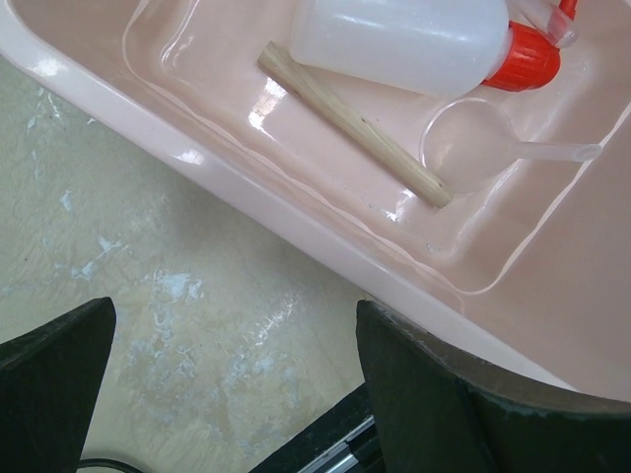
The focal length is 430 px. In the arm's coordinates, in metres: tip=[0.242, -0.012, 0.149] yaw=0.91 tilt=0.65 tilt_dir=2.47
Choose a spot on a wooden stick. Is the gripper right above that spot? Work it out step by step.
Wooden stick: pixel (291, 74)
Where the gripper would land: (240, 236)
Offset right in the image ≈ 0.030 m
Offset up in the image ≈ 0.101 m
Image right, in the arm's axes = (cos(yaw), sin(yaw)) = (cos(0.91), sin(0.91)) = (0.614, 0.790)
Image up, in the arm's axes = (-sin(yaw), cos(yaw)) = (-0.790, 0.614)
Move = offset right × image right + offset up × image up = 0.030 × (0.614, 0.790) + 0.101 × (-0.790, 0.614) = (-0.061, 0.086) m
Goal = tip + move = (0.242, -0.012) + (-0.061, 0.086) = (0.181, 0.074) m
Distance to move = √((-0.061)² + 0.086²) = 0.105 m
Lined up (within 0.02 m)? 0.105 ≥ 0.02, so no
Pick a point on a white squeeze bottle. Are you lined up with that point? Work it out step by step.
White squeeze bottle: pixel (428, 46)
Where the gripper would land: (240, 236)
Offset right in the image ≈ 0.096 m
Offset up in the image ≈ 0.108 m
Image right, in the arm's axes = (cos(yaw), sin(yaw)) = (cos(0.91), sin(0.91)) = (0.614, 0.790)
Image up, in the arm's axes = (-sin(yaw), cos(yaw)) = (-0.790, 0.614)
Move = offset right × image right + offset up × image up = 0.096 × (0.614, 0.790) + 0.108 × (-0.790, 0.614) = (-0.026, 0.142) m
Goal = tip + move = (0.242, -0.012) + (-0.026, 0.142) = (0.216, 0.130) m
Distance to move = √((-0.026)² + 0.142²) = 0.144 m
Lined up (within 0.02 m)? 0.144 ≥ 0.02, so no
